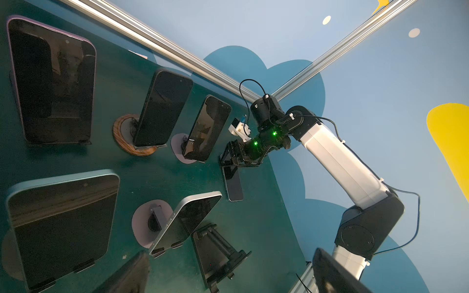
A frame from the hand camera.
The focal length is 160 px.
Input: Is the purple-edged phone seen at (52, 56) more or less of a hazard to an arm working on the left side of the view than to one on the right?
Output: More.
Input: Does a leftward nudge carry the purple-edged phone away from the centre or toward the centre of the image?
Output: Away from the centre.
